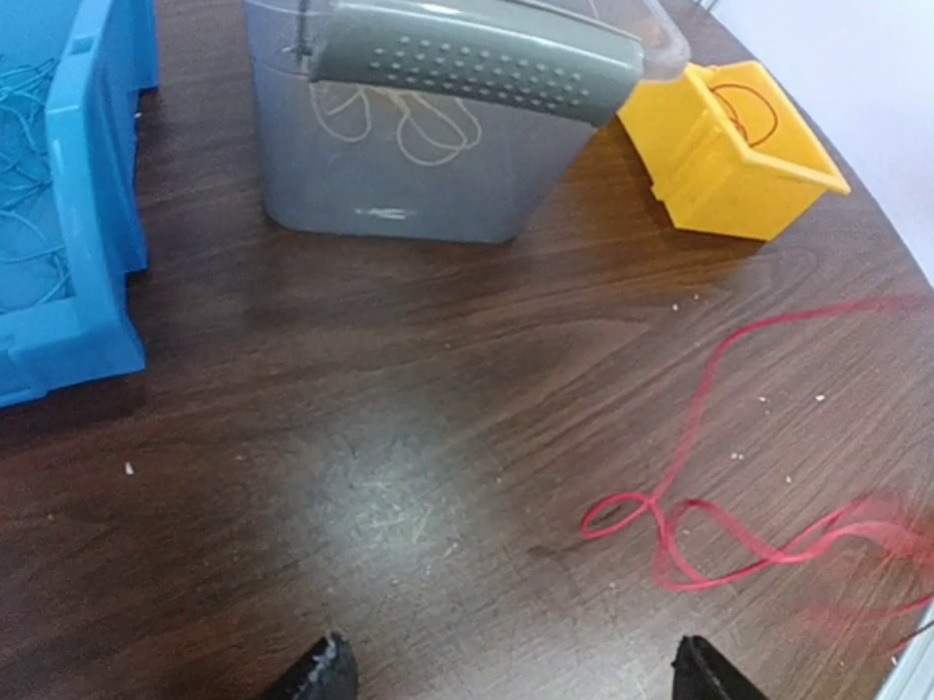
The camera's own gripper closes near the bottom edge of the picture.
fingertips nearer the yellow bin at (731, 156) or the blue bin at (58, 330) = The blue bin
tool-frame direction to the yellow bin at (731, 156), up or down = Up
